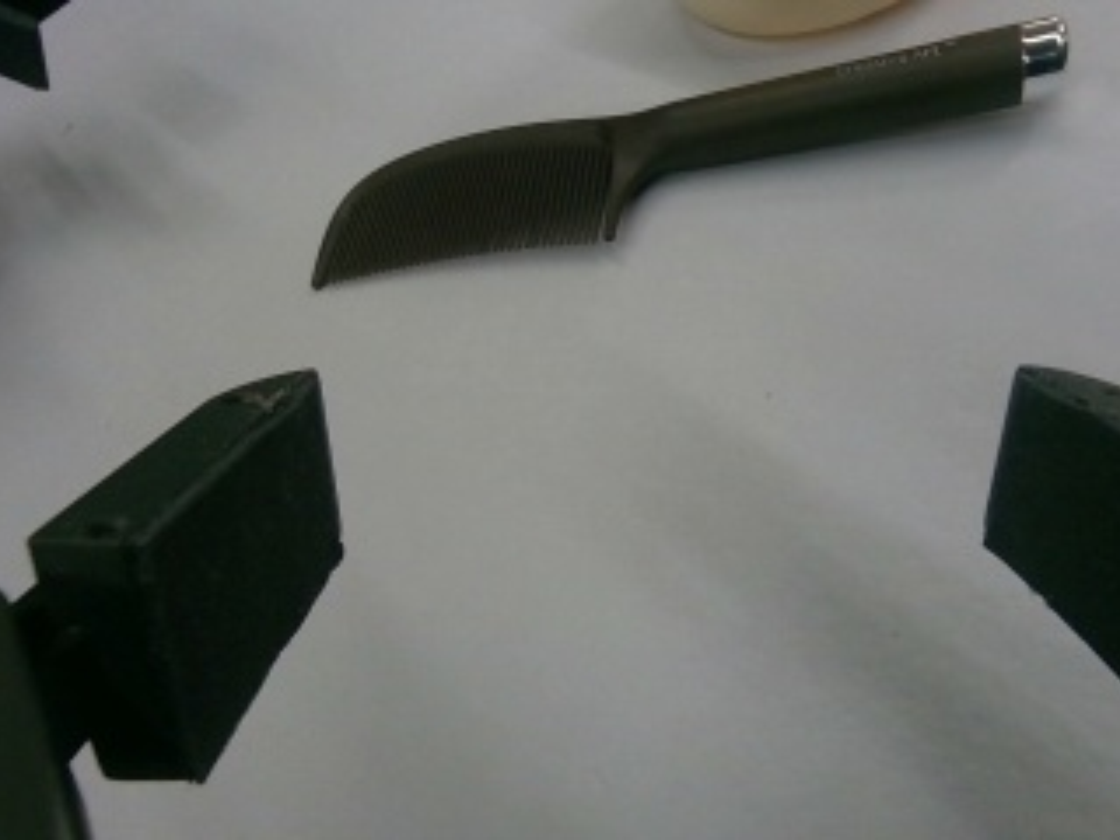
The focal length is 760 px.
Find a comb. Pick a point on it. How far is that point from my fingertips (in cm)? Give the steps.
Where the fingertips would meet: at (667, 463), depth ≈ 11.2 cm
Comb: at (519, 187), depth ≈ 22.9 cm
Ahead = object depth - fingertip depth = 22.9 - 11.2 = 11.7 cm
Right of the fingertips ≈ -3.5 cm
Down from the fingertips ≈ -7.7 cm
Total distance = √(ahead² + right² + down²) = √(11.7² + (-3.5)² + (-7.7)²) = 14.4 cm
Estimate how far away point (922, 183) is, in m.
0.191
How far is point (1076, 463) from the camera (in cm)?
8.5
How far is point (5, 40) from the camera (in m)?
0.275
